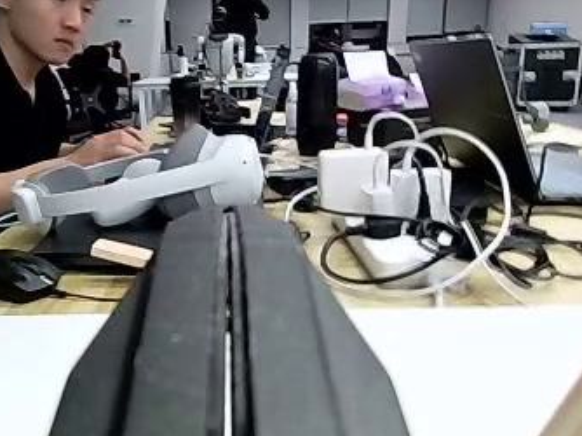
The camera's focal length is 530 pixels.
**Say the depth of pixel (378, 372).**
Its depth is about 2.5 in.

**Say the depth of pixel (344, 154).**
Its depth is about 25.0 in.

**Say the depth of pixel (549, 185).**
Its depth is about 34.3 in.

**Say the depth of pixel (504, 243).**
Its depth is about 24.8 in.

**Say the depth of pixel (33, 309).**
Its depth is about 19.2 in.

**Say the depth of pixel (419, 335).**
Its depth is about 17.7 in.

